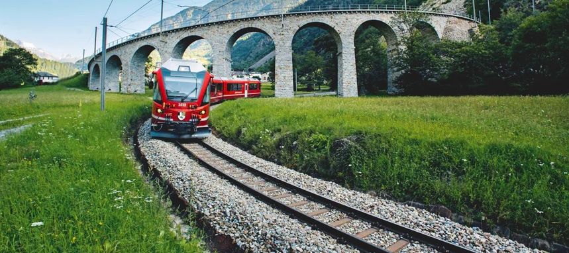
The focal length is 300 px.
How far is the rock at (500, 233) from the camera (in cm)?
529.3
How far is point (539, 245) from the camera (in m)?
4.871
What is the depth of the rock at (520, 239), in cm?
505.9
